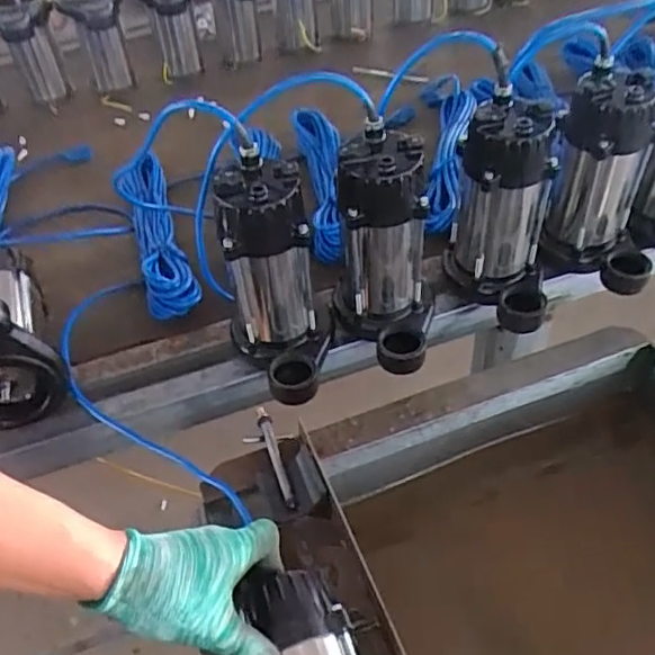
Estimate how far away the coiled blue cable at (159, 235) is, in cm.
93.6
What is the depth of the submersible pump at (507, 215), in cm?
75.3
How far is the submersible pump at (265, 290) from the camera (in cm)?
70.8
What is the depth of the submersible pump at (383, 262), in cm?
73.3
